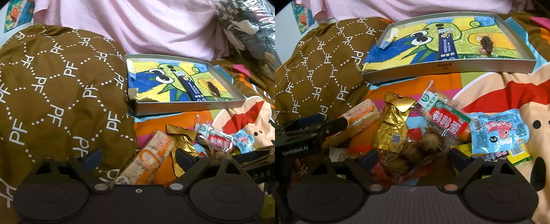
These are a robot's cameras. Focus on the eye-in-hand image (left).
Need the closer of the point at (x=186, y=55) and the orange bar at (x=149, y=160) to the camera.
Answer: orange bar at (x=149, y=160)
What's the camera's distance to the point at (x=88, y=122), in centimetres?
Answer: 18.7
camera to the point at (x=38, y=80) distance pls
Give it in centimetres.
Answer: 17.1
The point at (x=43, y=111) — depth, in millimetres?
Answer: 159
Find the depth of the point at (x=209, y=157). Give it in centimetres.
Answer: 22.3
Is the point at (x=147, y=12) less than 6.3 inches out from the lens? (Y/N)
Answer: N
